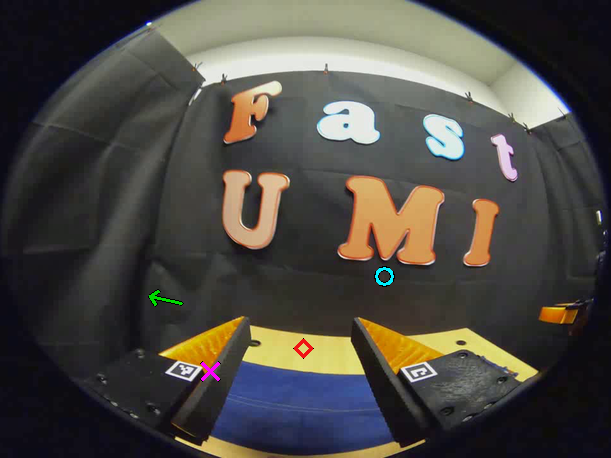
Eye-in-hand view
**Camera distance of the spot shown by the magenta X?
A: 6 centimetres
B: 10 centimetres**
A: 6 centimetres

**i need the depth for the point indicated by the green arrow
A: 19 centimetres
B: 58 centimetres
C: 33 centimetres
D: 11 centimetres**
B: 58 centimetres

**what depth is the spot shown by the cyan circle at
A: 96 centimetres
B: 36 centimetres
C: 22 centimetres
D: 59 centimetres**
D: 59 centimetres

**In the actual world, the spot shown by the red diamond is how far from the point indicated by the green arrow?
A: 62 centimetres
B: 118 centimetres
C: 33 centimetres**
A: 62 centimetres

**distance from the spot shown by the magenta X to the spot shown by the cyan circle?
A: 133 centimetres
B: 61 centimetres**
B: 61 centimetres

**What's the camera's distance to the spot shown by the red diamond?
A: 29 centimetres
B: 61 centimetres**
B: 61 centimetres

